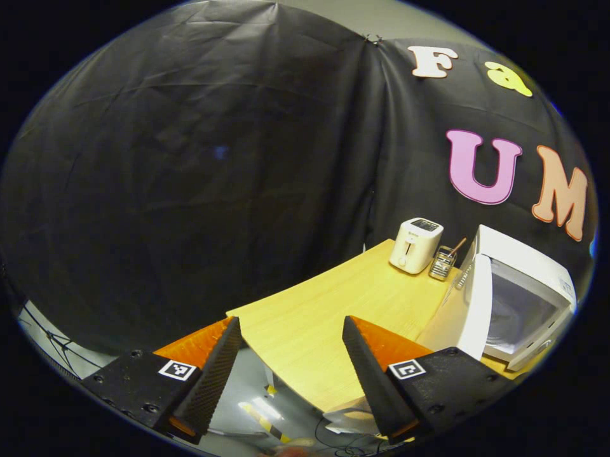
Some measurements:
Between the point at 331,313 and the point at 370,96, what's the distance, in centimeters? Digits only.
97.5
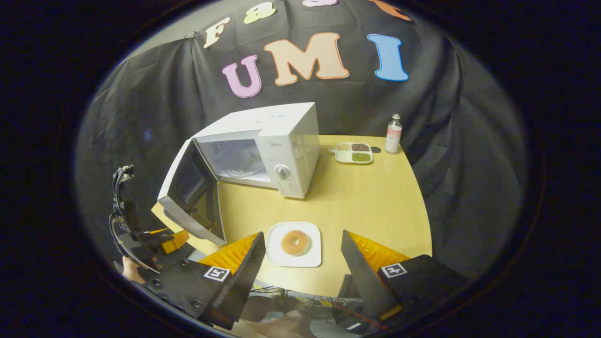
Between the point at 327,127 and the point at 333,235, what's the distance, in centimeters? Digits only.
61.8
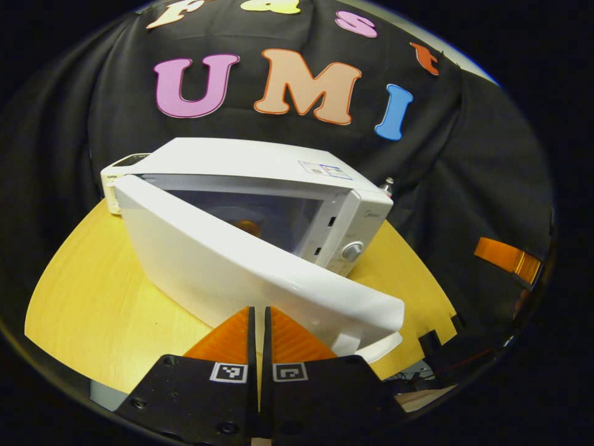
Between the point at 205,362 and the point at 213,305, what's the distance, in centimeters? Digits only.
15.2
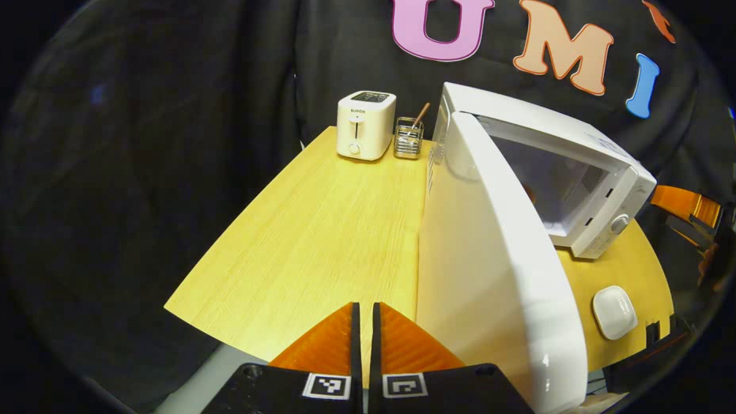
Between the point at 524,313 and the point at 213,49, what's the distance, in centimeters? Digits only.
71.8
